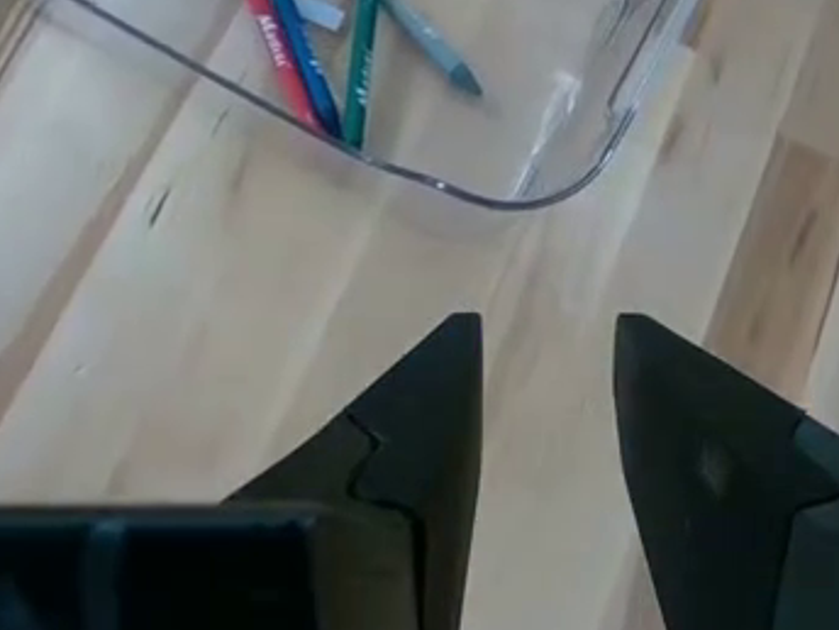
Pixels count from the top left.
Prompt: Would 'it's to the right of the red crayon at (x=291, y=84)' be a correct hint for locating the grey-blue crayon at (x=442, y=54) in this photo?
Response: yes

Prompt: Turn this photo 90° to the right: does the grey-blue crayon at (x=442, y=54) end up above or below the red crayon at (x=291, y=84)?
Response: below

